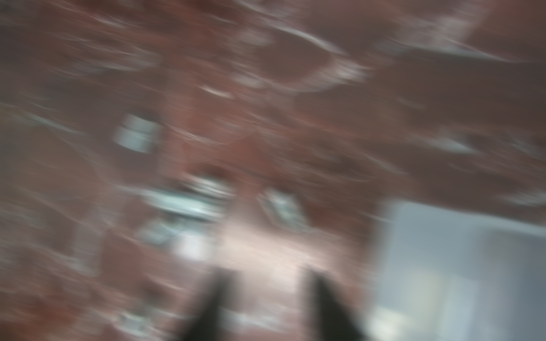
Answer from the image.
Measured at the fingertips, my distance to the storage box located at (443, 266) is 5 inches.
